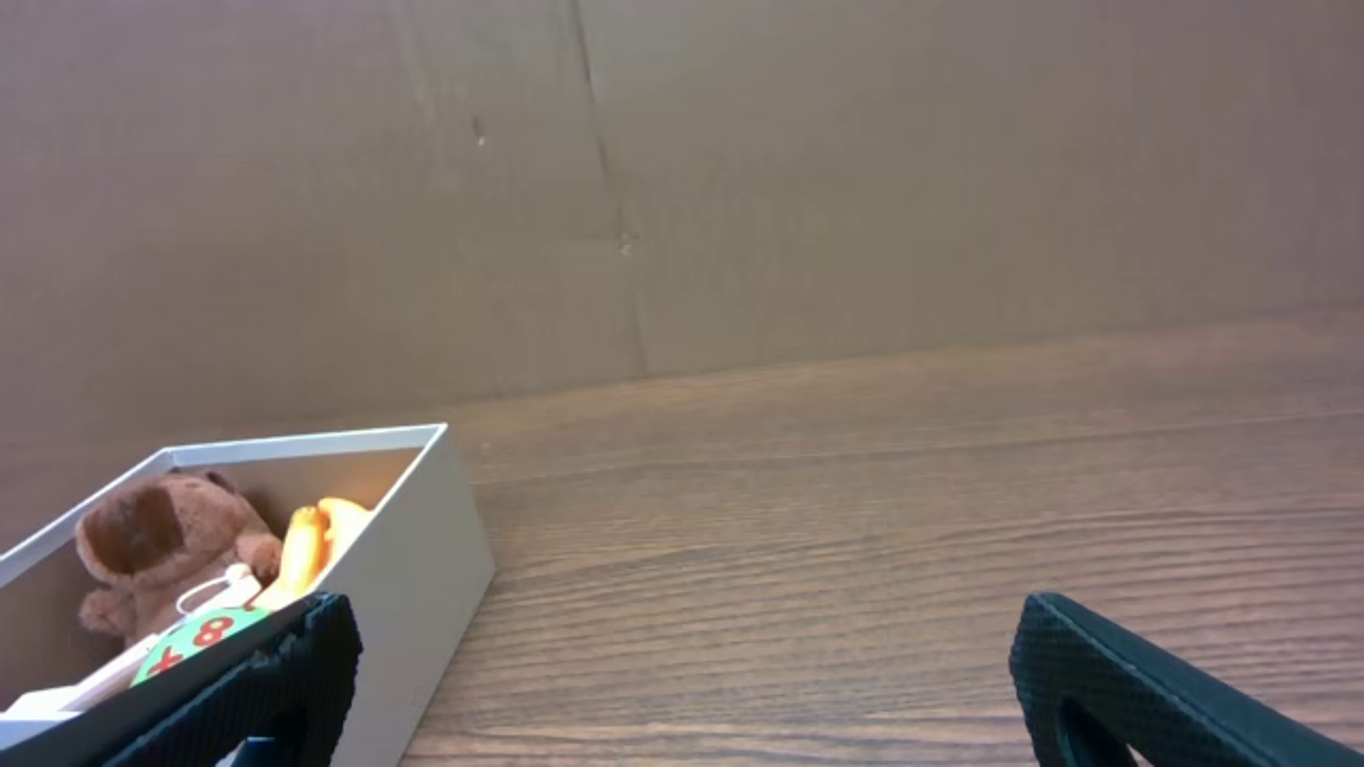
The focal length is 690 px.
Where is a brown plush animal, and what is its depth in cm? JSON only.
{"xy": [177, 525], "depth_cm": 34.5}
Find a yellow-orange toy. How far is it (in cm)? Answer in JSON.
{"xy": [329, 523], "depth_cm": 37.8}
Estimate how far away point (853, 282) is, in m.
0.594
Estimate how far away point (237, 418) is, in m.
0.707
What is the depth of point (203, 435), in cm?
69.4
